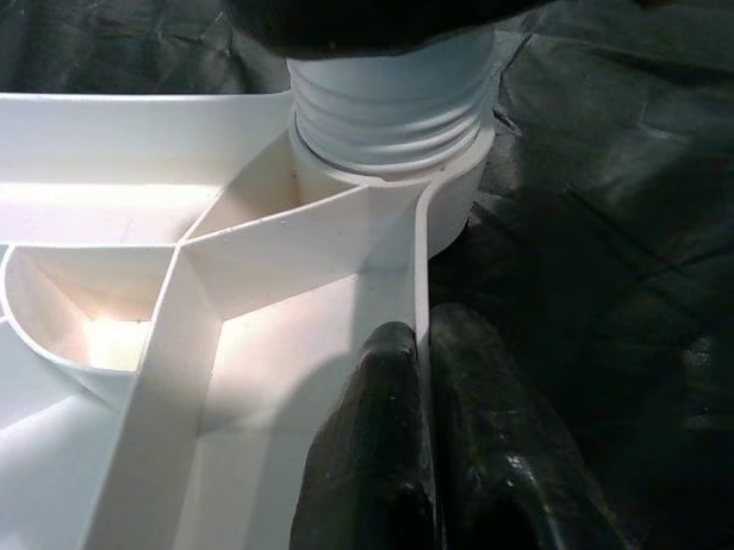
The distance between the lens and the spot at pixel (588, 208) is 15.2 cm.
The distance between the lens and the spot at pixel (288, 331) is 13.9 cm.
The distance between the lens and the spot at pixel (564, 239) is 14.4 cm.
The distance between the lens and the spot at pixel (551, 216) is 15.0 cm.
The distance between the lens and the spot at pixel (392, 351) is 7.5 cm.
